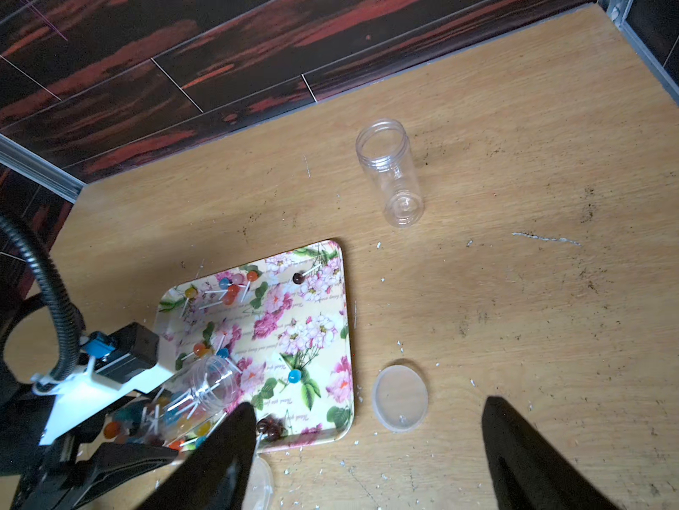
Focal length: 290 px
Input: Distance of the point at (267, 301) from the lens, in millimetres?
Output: 388 mm
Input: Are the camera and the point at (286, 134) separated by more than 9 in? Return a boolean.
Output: True
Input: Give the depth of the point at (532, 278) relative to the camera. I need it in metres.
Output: 0.275 m
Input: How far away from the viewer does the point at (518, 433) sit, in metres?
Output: 0.072 m
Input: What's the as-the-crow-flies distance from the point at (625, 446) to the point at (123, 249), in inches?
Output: 29.4 in
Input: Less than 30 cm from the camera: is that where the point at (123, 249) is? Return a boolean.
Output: False
